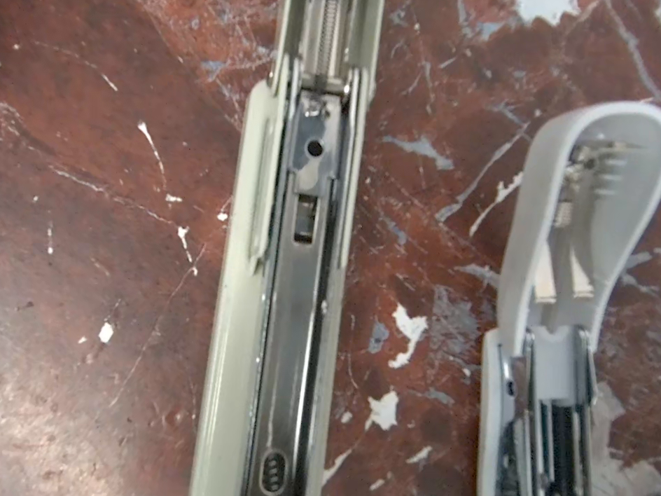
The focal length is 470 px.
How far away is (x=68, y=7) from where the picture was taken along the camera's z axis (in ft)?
0.41

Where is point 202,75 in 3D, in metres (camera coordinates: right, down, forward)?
(-0.038, -0.046, 0.134)

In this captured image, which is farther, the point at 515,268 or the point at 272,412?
the point at 515,268

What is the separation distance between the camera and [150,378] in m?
0.13

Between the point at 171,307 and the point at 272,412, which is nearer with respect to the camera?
the point at 272,412

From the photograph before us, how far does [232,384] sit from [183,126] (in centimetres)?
6.9

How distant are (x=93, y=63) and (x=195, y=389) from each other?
0.09 metres

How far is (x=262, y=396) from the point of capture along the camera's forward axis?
4.23 inches

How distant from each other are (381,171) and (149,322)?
0.08 m

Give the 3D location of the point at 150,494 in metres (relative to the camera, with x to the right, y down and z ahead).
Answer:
(-0.051, 0.065, 0.124)

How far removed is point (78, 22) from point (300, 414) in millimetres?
117

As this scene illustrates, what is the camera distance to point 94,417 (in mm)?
121

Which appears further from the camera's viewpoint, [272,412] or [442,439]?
[442,439]

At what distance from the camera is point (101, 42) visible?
127 millimetres

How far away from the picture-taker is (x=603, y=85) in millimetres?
165

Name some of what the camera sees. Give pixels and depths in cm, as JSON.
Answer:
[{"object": "long cream plastic stapler", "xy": [294, 216], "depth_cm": 11.2}, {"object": "red-brown marble tabletop", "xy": [35, 216], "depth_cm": 12.0}, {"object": "small pale-grey plastic stapler", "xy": [560, 324], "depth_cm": 13.8}, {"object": "shiny-channelled stapler", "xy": [283, 324], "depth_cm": 10.9}]

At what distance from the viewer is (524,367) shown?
137 millimetres

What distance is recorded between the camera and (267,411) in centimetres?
10.7
